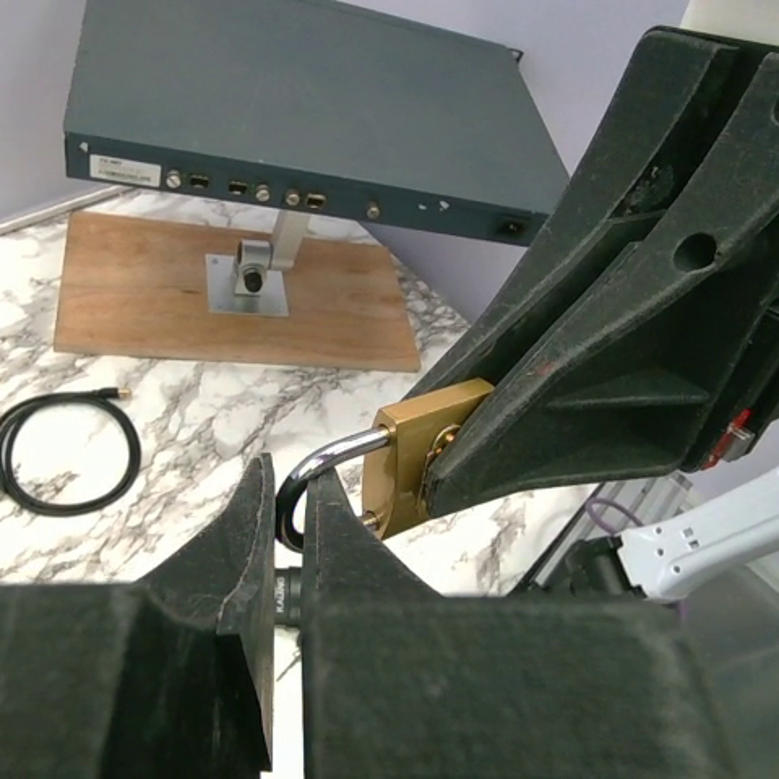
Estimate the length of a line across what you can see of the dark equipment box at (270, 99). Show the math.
Real size ≈ 43.8 cm
Edge pixels: (73, 70), (552, 142)
Size in the image = √((552 − 73)² + (142 − 70)²) = 484 px
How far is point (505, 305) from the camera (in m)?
0.156
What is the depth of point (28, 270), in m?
0.746
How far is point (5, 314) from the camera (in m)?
0.704
